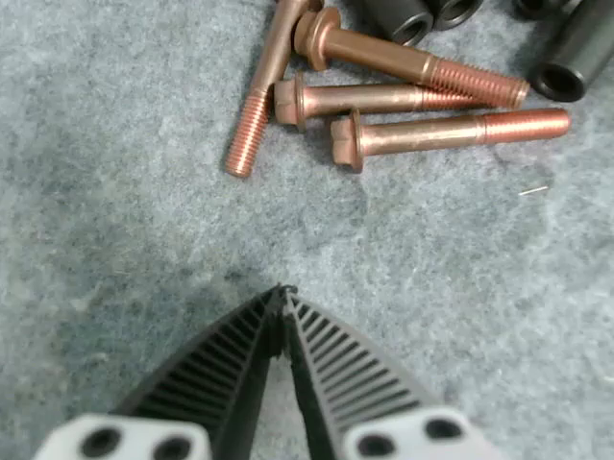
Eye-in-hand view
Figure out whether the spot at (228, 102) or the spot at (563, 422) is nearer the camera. The spot at (563, 422)
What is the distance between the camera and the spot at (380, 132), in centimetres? 13.4cm
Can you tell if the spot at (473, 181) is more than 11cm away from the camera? Yes
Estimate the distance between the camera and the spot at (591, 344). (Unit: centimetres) 12.7cm
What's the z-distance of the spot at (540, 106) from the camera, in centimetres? 13.9cm
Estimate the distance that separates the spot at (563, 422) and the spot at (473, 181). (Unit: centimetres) 7.5cm
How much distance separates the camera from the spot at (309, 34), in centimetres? 14.0cm
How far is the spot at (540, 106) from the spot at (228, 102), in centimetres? 10.4cm
